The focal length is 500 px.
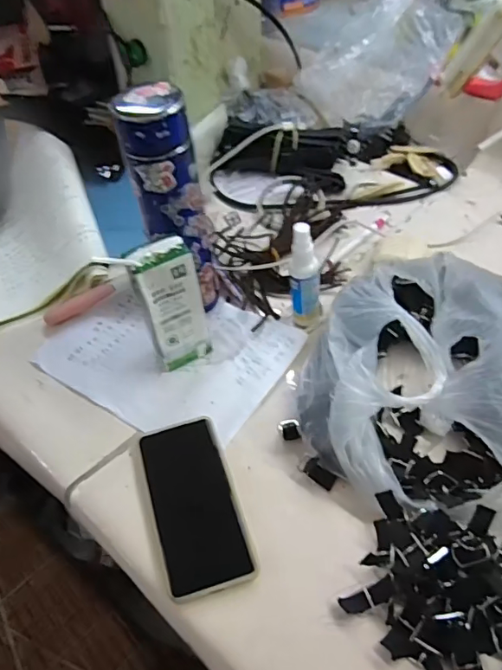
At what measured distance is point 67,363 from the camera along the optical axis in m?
0.548

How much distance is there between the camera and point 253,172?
76.5 centimetres

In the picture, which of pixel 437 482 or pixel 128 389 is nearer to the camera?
pixel 437 482

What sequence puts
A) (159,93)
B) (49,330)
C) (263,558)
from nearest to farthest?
(263,558) → (159,93) → (49,330)

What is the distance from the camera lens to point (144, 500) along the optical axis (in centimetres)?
42.8

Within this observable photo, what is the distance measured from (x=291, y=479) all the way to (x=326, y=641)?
0.139 meters

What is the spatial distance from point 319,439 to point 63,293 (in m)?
0.362

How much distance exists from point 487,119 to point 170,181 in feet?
1.616

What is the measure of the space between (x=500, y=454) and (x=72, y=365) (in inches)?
16.89

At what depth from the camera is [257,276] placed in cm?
61.8

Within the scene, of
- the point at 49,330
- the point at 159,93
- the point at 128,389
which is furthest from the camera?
the point at 49,330

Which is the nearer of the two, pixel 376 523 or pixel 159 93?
pixel 376 523

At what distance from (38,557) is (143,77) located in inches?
25.24

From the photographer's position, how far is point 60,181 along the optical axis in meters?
0.666

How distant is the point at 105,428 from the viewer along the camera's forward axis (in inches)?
19.19

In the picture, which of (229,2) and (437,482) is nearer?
(437,482)

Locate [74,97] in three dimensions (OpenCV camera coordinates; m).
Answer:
(-0.303, -0.392, 0.935)

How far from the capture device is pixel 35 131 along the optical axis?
72.5 cm

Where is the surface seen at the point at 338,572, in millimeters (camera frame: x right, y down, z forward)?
(71, 194, 375)

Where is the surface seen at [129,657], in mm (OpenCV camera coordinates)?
(-142, 374, 521)

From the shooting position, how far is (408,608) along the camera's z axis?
13.56 inches

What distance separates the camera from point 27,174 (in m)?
0.721

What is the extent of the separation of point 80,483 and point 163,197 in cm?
27.5
